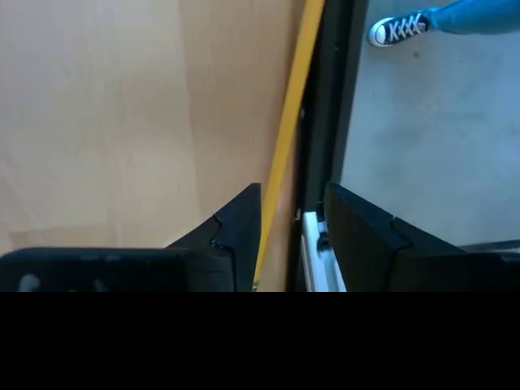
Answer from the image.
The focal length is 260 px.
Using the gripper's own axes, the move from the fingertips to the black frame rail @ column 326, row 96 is 1.8cm to the right, 3.7cm up and 2.1cm forward.
